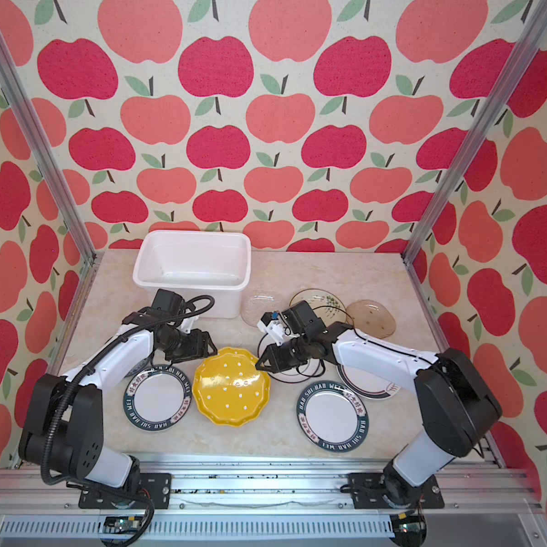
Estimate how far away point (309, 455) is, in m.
0.81
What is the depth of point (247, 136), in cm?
95.1
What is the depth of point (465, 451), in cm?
45.8
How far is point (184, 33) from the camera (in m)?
0.78
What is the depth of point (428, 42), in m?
0.78
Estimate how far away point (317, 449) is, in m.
0.81
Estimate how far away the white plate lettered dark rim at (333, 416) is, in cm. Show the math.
Endpoints: (309, 439), (357, 392)
Real size ≈ 18.0 cm
Apparent size = sqrt((357 - 309)^2 + (439 - 392)^2) = 67 px
Focal length ≈ 330 px
Depth = focal length * real size / apparent size = 330 * 18.0 / 67 = 88.7 cm
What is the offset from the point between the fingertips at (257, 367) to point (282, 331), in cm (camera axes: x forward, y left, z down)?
-4.9, -5.7, -10.1
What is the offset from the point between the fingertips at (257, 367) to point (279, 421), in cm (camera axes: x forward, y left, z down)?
-1.5, -5.4, 13.7
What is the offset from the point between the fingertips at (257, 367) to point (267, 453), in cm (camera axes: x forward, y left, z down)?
-6.3, -1.8, 19.3
